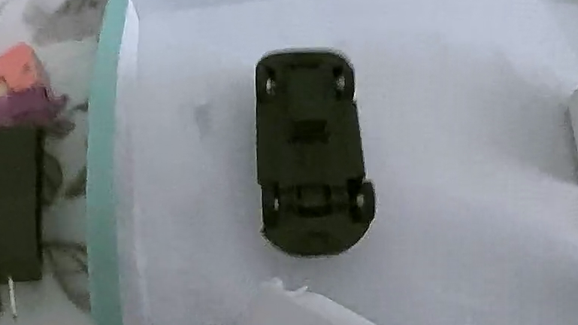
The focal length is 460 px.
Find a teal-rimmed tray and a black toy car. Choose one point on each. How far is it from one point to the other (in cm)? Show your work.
Teal-rimmed tray: pixel (107, 154), depth ≈ 14.2 cm
Black toy car: pixel (310, 154), depth ≈ 14.7 cm
Difference in the image plane ≈ 7.0 cm
Depth difference = 14.7 - 14.2 = 0.5 cm
Straight-line distance = √(difference in the image plane² + depth difference²) = √(7.0² + 0.5²) = 7.0 cm
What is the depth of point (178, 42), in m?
0.184
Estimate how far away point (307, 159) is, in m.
0.147
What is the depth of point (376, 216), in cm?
17.0
